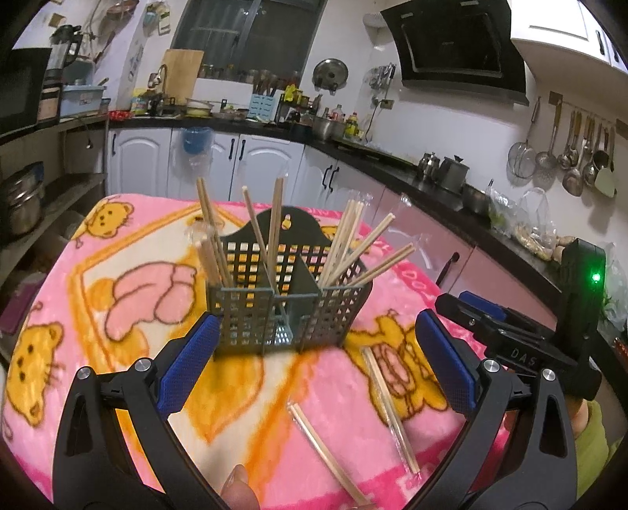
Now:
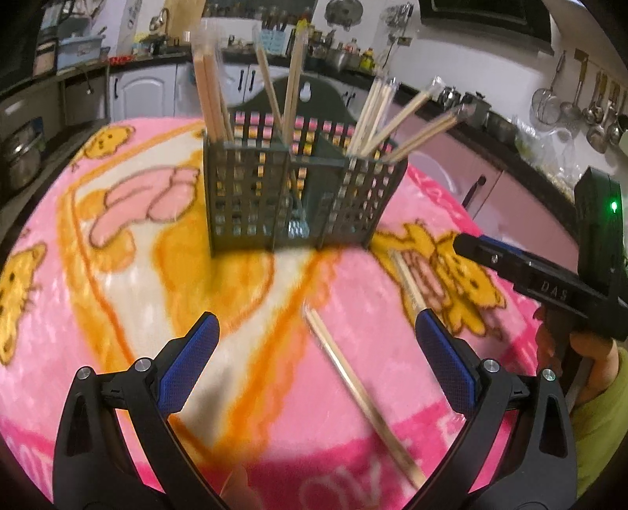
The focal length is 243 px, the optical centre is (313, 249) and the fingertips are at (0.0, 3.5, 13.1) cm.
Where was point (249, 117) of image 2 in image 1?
[239, 247]
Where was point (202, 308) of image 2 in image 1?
[210, 404]
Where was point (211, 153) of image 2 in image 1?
[212, 292]
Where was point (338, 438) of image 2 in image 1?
[316, 492]
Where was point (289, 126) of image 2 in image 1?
[273, 257]
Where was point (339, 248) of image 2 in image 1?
[317, 349]
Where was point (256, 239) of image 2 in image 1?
[249, 347]
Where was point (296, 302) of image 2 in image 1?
[282, 397]
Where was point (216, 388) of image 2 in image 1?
[225, 460]
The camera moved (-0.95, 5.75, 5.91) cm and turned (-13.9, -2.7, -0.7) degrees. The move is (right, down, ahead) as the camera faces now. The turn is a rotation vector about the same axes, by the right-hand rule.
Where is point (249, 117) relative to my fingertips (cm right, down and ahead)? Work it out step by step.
Match in image 1: (239, 247)
Lens distortion: too large to triangulate
Depth by eye ≈ 20.0 cm
Right of the camera ≈ -6.1 cm
Down from the camera ≈ -12.5 cm
Offset = (right, down, depth) − fingertips = (-6.1, -12.5, 20.0) − (0.0, 3.5, 13.1) = (-6.1, -16.0, 6.9) cm
Would the fingertips close on that exact spot? no
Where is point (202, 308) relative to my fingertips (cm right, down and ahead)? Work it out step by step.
Match in image 1: (210, 404)
Lens distortion: too large to triangulate
Depth by eye ≈ 17.5 cm
Right of the camera ≈ -8.9 cm
Down from the camera ≈ 4.7 cm
Offset = (right, down, depth) − fingertips = (-8.9, 4.7, 17.5) − (0.0, 3.5, 13.1) = (-8.9, 1.2, 4.4) cm
Would the fingertips close on that exact spot? no
